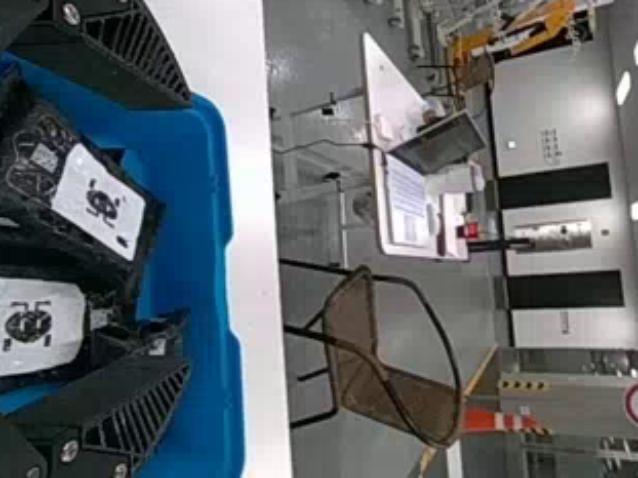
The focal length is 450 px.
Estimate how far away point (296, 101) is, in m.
2.215
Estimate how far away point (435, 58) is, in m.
5.050
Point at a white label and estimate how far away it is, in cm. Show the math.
Pixel: (31, 319)
Edges: (28, 371), (34, 281)
Apparent size = sqrt((34 - 28)**2 + (371 - 281)**2) = 90 px
True size ~ 5.3 cm
Depth = focal length * true size / apparent size = 450 * 5.3 / 90 = 26.5 cm
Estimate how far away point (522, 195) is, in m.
7.622
